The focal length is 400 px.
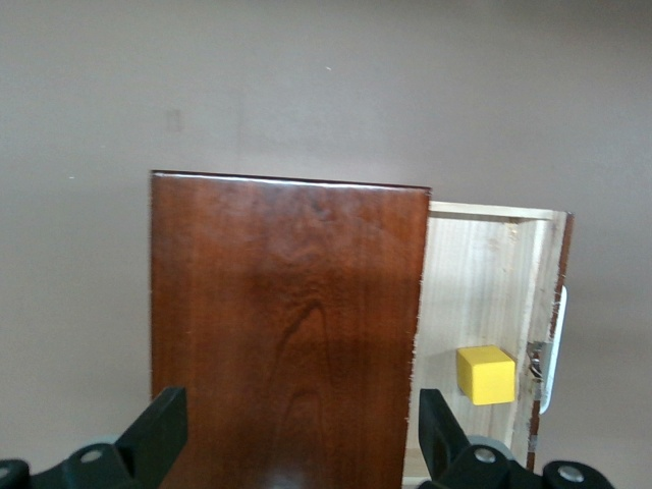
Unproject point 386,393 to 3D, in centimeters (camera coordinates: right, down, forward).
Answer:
(5.7, 14.4, 39.1)

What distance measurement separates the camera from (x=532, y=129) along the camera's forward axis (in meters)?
0.560

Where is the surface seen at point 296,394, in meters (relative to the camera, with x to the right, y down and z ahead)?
(-0.032, 0.144, 0.389)

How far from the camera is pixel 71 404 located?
605mm

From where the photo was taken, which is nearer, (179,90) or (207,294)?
(207,294)

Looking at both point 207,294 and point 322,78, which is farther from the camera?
point 322,78

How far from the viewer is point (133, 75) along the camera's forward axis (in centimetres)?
53.9

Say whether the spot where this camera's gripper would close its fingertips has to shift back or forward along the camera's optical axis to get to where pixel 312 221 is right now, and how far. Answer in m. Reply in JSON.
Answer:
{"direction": "forward", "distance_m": 0.200}

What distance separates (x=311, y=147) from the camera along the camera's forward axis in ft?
1.830

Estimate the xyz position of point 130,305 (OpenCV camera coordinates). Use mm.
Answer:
(-296, 84, 585)

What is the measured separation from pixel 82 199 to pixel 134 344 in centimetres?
22.7

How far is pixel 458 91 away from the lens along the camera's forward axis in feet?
1.808

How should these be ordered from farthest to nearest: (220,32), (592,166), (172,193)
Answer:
(592,166) → (220,32) → (172,193)

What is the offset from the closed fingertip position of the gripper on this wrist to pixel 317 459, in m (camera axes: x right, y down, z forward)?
(-0.002, 0.153, 0.236)

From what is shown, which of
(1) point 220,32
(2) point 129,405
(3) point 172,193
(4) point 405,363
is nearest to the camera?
(3) point 172,193

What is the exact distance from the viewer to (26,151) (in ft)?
1.808

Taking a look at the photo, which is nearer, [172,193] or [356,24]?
[172,193]

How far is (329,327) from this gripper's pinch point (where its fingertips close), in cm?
21.6

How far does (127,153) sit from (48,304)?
0.257 metres

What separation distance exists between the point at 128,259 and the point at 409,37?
0.508 metres

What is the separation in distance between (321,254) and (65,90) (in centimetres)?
45.5

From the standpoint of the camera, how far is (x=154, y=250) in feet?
1.202

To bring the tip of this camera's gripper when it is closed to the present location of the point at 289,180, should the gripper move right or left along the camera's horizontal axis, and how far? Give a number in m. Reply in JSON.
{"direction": "left", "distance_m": 0.026}

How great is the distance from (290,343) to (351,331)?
6.0 cm

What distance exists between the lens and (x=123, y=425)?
0.611m

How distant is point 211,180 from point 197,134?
23.2 centimetres

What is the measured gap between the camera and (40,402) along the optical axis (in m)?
0.603
